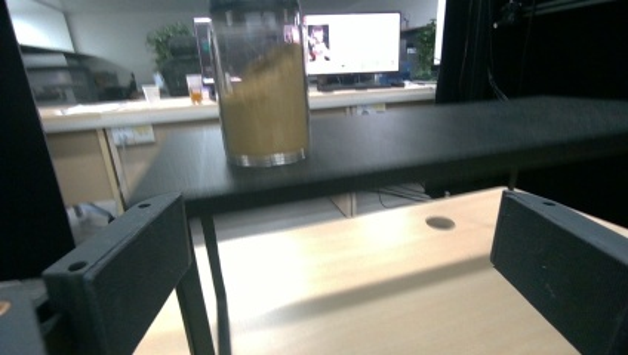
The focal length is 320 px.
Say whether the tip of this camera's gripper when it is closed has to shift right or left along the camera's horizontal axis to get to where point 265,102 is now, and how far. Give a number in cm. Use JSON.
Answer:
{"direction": "left", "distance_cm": 4.1}

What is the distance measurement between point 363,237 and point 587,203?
3.343ft

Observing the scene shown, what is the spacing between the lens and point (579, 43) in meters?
1.00

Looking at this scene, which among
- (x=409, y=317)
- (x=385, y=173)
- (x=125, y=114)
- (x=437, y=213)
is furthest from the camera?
(x=125, y=114)

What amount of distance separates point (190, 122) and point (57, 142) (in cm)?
58.5

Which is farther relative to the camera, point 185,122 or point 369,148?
point 185,122

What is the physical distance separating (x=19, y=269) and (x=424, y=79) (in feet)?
7.38

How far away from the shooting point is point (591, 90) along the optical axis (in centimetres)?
101.0

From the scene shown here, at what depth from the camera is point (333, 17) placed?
171.3cm

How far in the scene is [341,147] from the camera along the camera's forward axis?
0.26 meters

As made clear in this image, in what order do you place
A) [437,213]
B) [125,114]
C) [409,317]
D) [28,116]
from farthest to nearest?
[125,114]
[28,116]
[437,213]
[409,317]

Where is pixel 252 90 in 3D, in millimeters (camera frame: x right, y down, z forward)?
(-40, -56, 208)

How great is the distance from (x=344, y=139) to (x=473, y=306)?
192 mm

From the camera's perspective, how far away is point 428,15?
3282mm

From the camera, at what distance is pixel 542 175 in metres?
1.17

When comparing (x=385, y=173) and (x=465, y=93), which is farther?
(x=465, y=93)

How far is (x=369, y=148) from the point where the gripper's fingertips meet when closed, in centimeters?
14.0

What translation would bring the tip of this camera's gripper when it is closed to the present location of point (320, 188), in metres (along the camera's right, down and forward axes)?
(-0.006, -0.001, 0.080)

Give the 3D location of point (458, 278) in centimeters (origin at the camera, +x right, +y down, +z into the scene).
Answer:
(14.8, 10.4, 33.0)

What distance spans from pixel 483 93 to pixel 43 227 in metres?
1.85

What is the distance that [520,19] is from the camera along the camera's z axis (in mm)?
1121

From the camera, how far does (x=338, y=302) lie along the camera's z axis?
1.007ft

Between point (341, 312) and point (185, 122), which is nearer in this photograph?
point (341, 312)

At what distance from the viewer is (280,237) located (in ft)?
1.42

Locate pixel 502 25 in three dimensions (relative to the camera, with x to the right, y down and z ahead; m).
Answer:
(0.687, -0.556, 1.163)

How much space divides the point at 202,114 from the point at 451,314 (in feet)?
4.85

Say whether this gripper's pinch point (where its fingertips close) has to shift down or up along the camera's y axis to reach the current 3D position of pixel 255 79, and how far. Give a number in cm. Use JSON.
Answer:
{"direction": "up", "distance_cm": 7.1}
